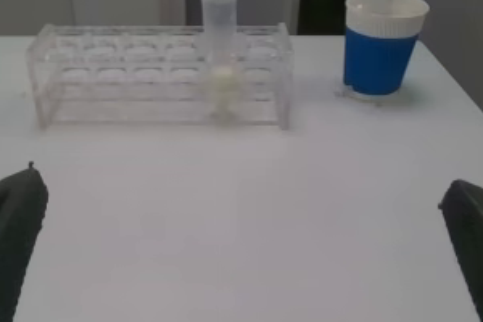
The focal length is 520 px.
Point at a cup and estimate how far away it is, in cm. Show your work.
Location: (385, 16)
Opposite edges: (346, 26), (412, 50)
Size in pixels = √((412 − 346)² + (50 − 26)²) = 70 px
True size ≈ 6.8 cm
Depth = focal length × true size / size in pixels = 520 × 6.8 / 70 = 50.5 cm
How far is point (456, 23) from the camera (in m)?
1.503
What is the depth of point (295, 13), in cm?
122.1
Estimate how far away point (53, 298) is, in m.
0.332
